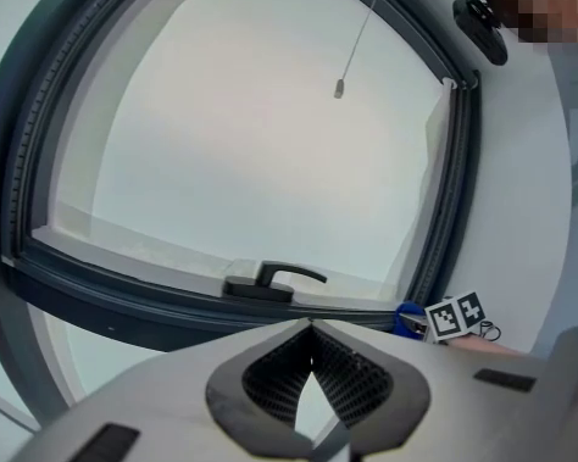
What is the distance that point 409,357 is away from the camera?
0.06 metres

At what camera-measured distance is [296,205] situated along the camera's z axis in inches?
12.36

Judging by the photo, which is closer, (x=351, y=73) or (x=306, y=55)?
(x=306, y=55)

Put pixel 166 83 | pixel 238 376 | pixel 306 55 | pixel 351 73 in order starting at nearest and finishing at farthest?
pixel 238 376, pixel 166 83, pixel 306 55, pixel 351 73

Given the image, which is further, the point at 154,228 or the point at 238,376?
the point at 154,228

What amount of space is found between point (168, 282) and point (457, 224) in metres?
0.62

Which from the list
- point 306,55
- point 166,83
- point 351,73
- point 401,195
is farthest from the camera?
point 401,195

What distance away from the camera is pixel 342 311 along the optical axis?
33.3 centimetres

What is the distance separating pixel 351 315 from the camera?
0.33 metres

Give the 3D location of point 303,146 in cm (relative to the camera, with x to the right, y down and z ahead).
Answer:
(2.2, -14.3, 29.5)

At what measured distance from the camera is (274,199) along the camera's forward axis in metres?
0.30

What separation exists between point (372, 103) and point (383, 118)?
0.140 ft

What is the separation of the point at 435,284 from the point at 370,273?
192mm

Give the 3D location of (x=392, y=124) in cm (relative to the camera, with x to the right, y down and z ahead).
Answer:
(22.6, -24.0, 33.8)

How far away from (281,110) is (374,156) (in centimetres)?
21.0

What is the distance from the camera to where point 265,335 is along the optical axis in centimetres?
8.8

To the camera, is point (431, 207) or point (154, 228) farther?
point (431, 207)

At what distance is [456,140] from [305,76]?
0.45m

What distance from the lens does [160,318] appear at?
20.4 centimetres

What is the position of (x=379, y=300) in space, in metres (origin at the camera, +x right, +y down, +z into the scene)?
(0.231, 0.183, 0.426)

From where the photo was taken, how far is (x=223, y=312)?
249 mm

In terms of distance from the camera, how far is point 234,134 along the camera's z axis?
260 mm

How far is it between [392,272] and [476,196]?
31.2cm
